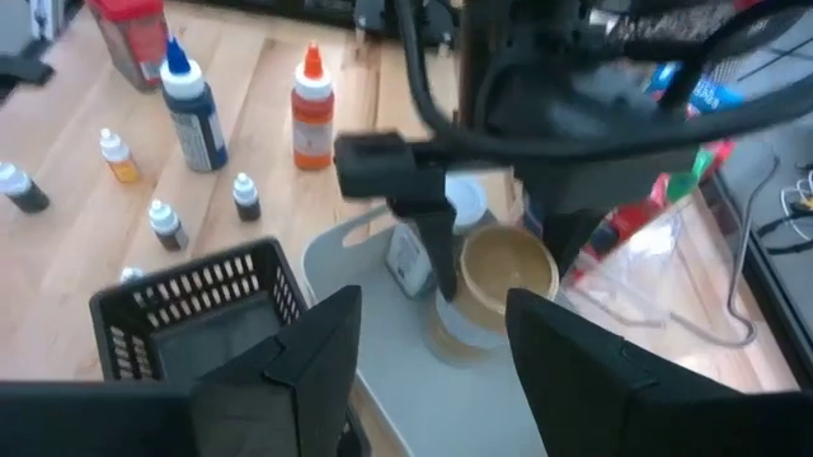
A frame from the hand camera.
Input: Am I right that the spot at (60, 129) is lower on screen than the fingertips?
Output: No.
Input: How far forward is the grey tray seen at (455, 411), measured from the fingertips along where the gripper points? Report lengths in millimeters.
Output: Estimated 132 millimeters.
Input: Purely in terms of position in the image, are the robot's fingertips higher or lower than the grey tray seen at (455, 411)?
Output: In the image, the robot's fingertips appear higher than the grey tray seen at (455, 411).
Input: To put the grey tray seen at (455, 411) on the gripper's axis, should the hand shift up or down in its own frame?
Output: You'd move down.
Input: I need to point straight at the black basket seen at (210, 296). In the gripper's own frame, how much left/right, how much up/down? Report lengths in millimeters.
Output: It's 145 millimeters left and 86 millimeters down.
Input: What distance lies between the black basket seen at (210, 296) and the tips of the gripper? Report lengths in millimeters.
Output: It's 229 millimeters.
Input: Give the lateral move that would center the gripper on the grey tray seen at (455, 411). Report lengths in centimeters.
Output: 2.6 centimeters right, roughly.
